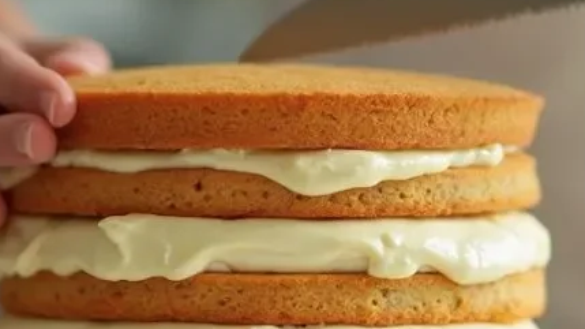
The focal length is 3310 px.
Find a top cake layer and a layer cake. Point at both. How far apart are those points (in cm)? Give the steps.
Top cake layer: at (293, 111), depth ≈ 106.1 cm
Layer cake: at (270, 305), depth ≈ 106.4 cm
Offset across the image ≈ 6.2 cm
Depth offset = 106.4 − 106.1 = 0.3 cm
Straight-line distance = √(offset across the image² + depth offset²) = √(6.2² + 0.3²) = 6.2 cm
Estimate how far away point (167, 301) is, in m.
1.07
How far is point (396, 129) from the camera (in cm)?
107.0
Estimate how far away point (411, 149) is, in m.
1.08
